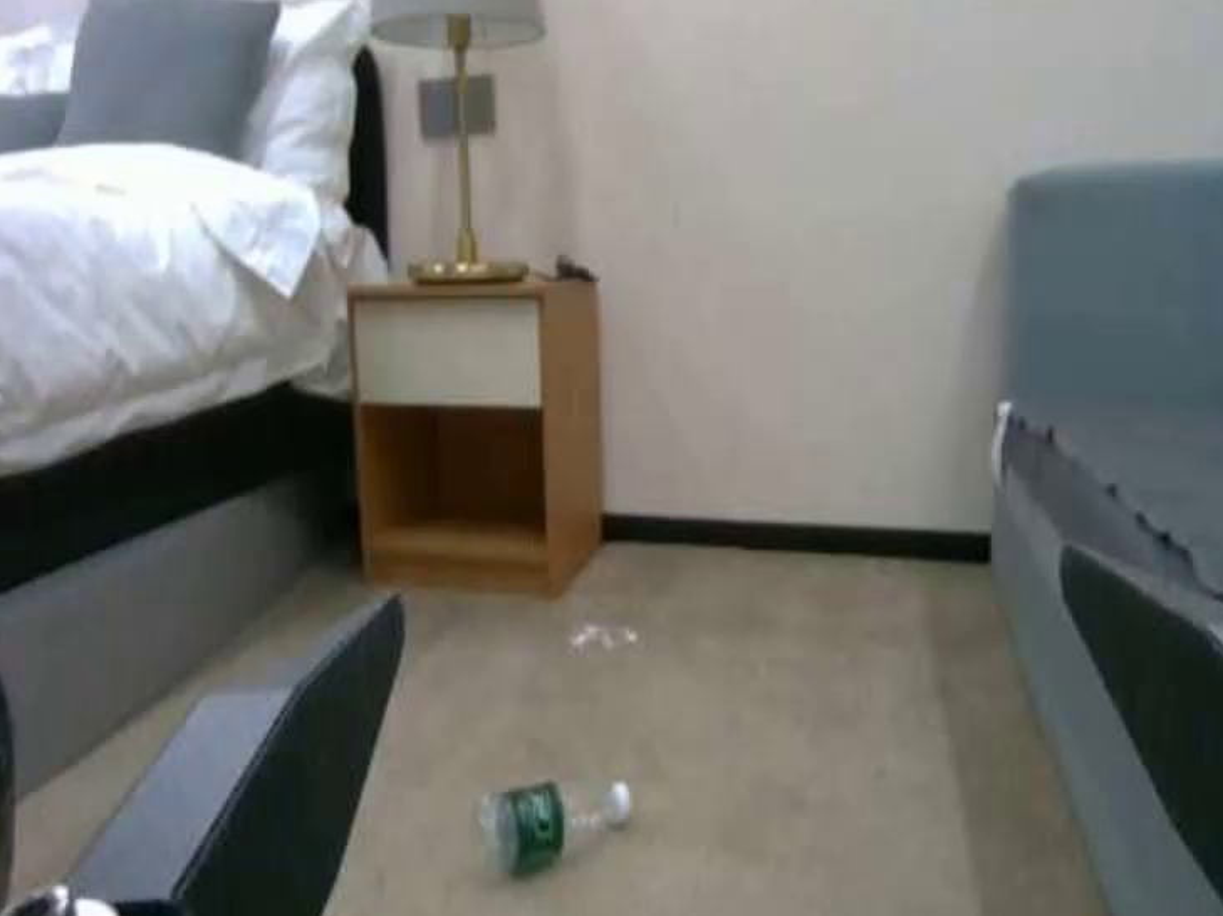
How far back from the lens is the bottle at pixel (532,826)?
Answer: 85.1cm.
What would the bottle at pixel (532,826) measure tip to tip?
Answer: 16.6cm.
